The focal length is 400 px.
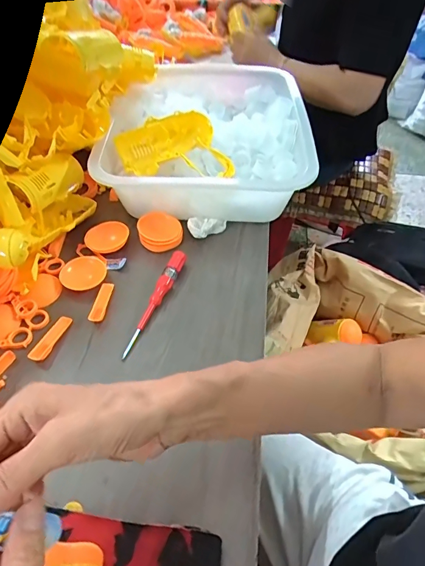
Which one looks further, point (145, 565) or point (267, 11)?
point (267, 11)

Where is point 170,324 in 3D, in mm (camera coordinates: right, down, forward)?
(-47, 46, 451)

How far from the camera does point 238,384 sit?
0.27m

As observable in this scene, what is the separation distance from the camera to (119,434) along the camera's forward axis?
0.716 feet

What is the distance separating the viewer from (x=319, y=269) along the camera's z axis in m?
0.80

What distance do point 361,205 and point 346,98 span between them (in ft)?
0.99

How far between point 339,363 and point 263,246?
24.3 centimetres

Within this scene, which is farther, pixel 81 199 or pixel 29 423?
pixel 81 199

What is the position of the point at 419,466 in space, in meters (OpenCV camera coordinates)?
(0.290, 0.257, 0.559)

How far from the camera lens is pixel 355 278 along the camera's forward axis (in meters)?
0.74

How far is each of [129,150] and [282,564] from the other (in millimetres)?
541

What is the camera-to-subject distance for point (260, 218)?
546 millimetres

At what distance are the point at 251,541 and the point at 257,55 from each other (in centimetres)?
92.6

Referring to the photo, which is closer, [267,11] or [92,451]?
[92,451]

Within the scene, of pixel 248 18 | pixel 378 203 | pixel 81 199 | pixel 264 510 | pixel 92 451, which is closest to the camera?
pixel 92 451

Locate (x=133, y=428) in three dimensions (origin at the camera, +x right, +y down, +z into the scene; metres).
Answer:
(-0.044, 0.081, 0.223)

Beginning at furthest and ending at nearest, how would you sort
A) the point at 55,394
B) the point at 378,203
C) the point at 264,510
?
the point at 378,203, the point at 264,510, the point at 55,394

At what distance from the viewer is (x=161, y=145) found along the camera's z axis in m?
0.56

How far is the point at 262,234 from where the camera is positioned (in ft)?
1.79

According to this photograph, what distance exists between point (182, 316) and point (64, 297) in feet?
0.47

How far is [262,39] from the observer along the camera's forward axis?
2.823 feet

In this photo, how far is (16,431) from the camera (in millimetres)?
228

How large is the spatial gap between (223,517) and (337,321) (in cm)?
48.1
